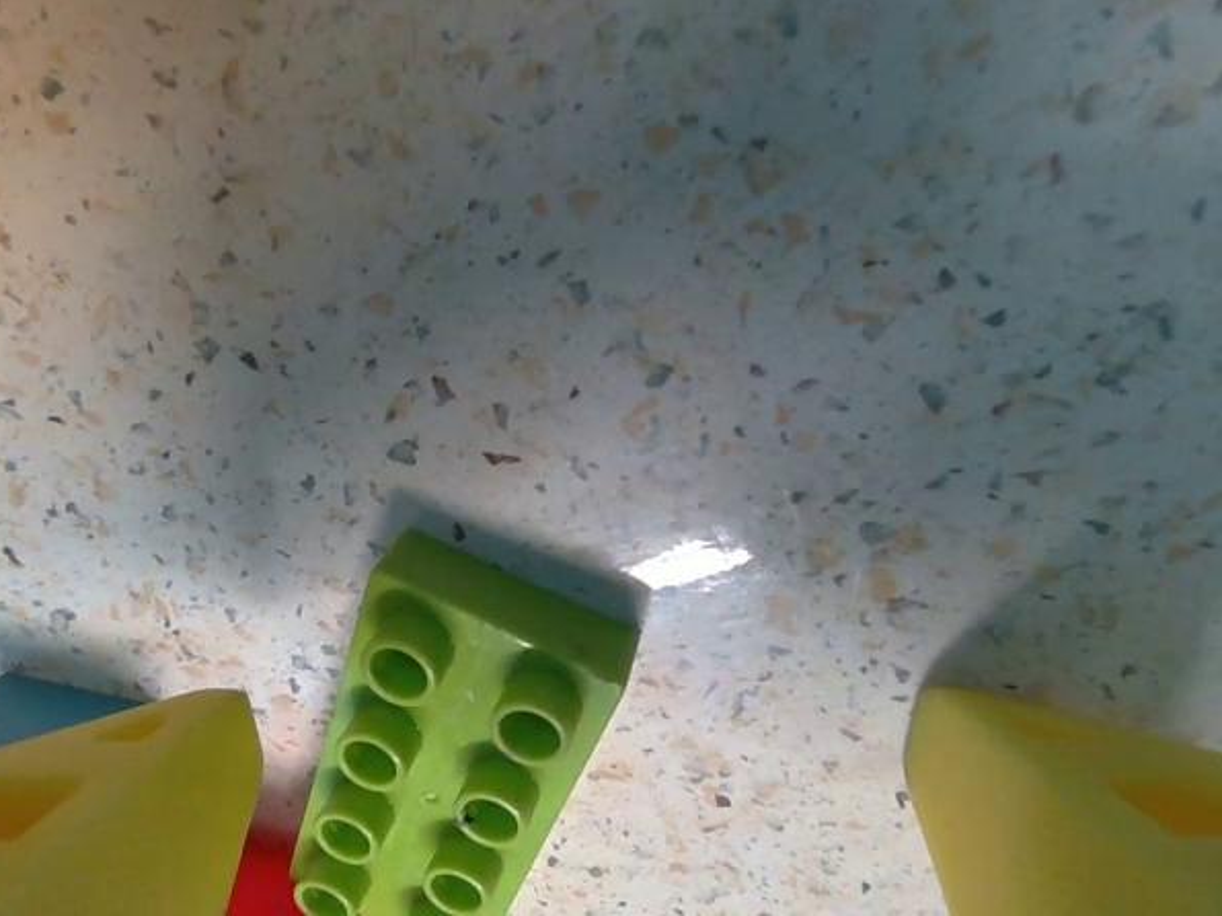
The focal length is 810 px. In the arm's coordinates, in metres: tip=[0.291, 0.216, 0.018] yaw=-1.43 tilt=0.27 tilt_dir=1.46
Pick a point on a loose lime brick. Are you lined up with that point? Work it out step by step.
Loose lime brick: pixel (465, 752)
Where the gripper would land: (581, 729)
Offset right in the image ≈ -0.014 m
Offset up in the image ≈ -0.005 m
Image right, in the arm's axes = (cos(yaw), sin(yaw)) = (cos(-1.43), sin(-1.43)) = (0.140, -0.990)
Image up, in the arm's axes = (-sin(yaw), cos(yaw)) = (0.990, 0.140)
Move = offset right × image right + offset up × image up = -0.014 × (0.140, -0.990) + (-0.005) × (0.990, 0.140) = (-0.007, 0.013) m
New position = tip + move = (0.291, 0.216) + (-0.007, 0.013) = (0.284, 0.229) m
Length of the move = √((-0.007)² + 0.013²) = 0.015 m
Lined up (within 0.02 m)? 0.015 < 0.02, so yes
